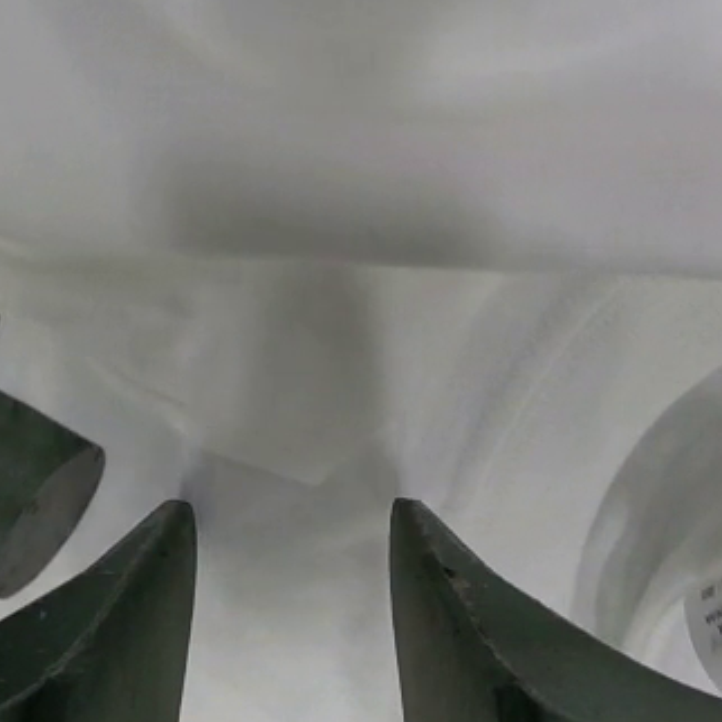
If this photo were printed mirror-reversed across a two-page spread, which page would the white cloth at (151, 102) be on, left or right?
right

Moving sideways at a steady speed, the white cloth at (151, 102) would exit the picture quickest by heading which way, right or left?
left

